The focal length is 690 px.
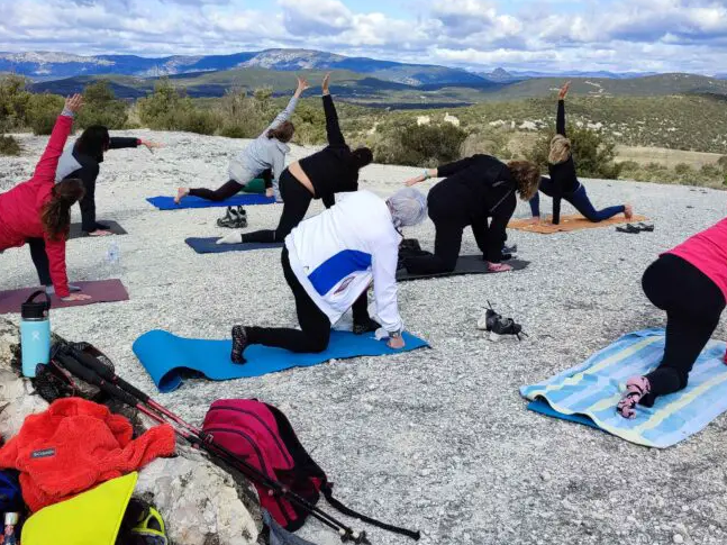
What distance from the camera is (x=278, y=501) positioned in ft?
10.9

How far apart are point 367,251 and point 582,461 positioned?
1.84 m

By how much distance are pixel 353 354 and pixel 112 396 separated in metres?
2.38

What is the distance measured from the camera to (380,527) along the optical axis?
3371 millimetres

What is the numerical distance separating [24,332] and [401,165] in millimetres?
15386

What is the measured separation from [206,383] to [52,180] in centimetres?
253

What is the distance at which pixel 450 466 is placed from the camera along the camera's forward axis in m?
3.98

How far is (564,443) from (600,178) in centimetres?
1486

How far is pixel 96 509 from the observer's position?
7.64ft

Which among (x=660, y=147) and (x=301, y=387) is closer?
(x=301, y=387)

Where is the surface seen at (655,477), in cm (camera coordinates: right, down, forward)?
(166, 116, 389)

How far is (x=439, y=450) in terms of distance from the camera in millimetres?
4156

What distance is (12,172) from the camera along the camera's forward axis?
40.2 feet

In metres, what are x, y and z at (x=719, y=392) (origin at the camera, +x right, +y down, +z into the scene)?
(2.50, 0.85, 4.82)

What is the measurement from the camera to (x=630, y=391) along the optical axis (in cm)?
448

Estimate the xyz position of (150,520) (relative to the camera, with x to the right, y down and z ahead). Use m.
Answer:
(-0.79, 0.91, 2.52)

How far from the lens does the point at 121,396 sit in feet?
10.7

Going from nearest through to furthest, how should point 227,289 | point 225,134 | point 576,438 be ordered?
point 576,438
point 227,289
point 225,134

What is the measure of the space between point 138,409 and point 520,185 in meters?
4.89

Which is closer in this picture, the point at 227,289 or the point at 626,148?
the point at 227,289

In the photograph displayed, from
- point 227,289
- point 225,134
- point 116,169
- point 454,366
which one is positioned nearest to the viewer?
point 454,366

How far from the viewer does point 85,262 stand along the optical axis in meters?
8.19
